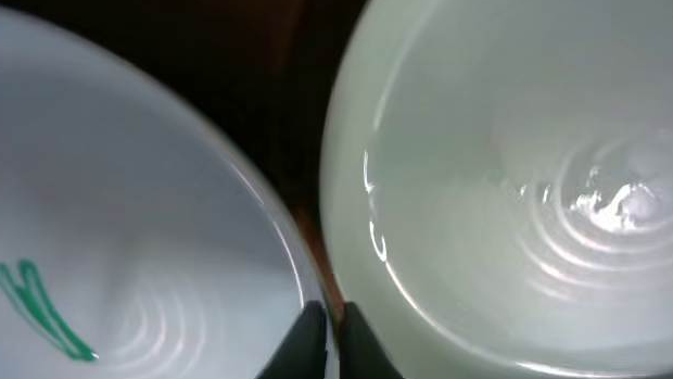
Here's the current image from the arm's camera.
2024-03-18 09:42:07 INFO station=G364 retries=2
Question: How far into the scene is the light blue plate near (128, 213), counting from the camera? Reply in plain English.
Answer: In camera coordinates, the light blue plate near (128, 213) has a depth of 109 mm.

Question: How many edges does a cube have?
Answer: Twelve edges

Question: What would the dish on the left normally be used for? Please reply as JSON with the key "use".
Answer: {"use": "serving or holding food"}

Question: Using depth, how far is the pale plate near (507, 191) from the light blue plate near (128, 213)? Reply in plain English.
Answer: The 3D distance between the pale plate near (507, 191) and the light blue plate near (128, 213) comes to 119 mm.

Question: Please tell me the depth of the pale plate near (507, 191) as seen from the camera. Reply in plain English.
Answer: From the lens, the pale plate near (507, 191) is about 111 mm away.

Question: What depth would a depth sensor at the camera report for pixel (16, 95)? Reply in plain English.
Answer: The depth of pixel (16, 95) is 99 mm.

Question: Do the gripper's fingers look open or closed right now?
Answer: They look nearly closed, with the two dark tips close together.

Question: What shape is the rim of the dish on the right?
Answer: Its visible rim is curved and looks rounded.

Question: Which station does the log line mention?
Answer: G364

